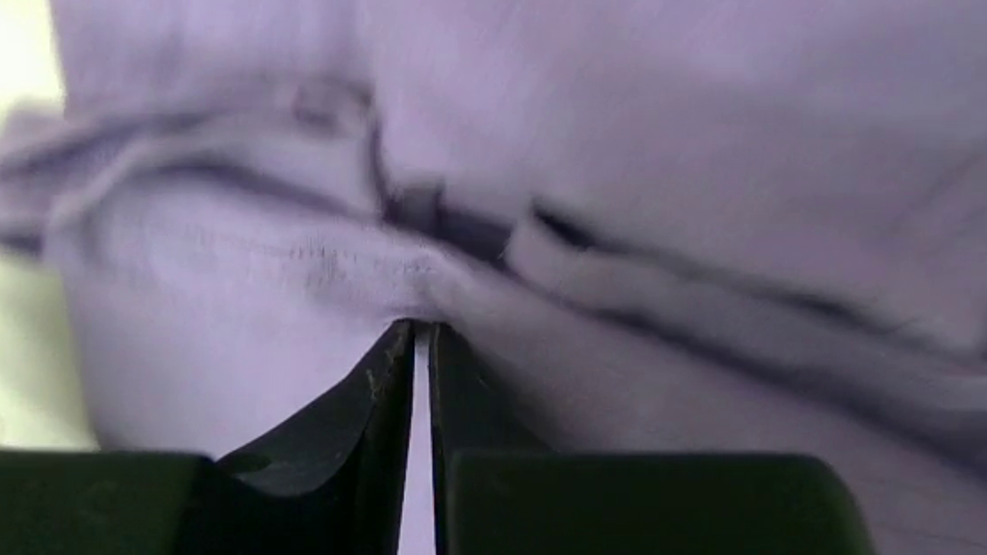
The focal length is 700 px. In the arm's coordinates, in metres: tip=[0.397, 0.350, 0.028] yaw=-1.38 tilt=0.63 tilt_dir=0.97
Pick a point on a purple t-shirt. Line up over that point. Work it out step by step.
Purple t-shirt: at (310, 268)
Where the gripper would land: (431, 325)
Error right in the image ≈ -0.025 m
Error up in the image ≈ 0.011 m
Image right, in the arm's axes = (cos(yaw), sin(yaw)) = (cos(-1.38), sin(-1.38)) = (0.190, -0.982)
Image up, in the arm's axes = (-sin(yaw), cos(yaw)) = (0.982, 0.190)
Move = error right × image right + error up × image up = -0.025 × (0.190, -0.982) + 0.011 × (0.982, 0.190) = (0.006, 0.027) m
Goal = tip + move = (0.397, 0.350) + (0.006, 0.027) = (0.403, 0.377) m
Distance to move = √(0.006² + 0.027²) = 0.028 m
Lined up already (within 0.02 m)? 0.028 ≥ 0.02, so no
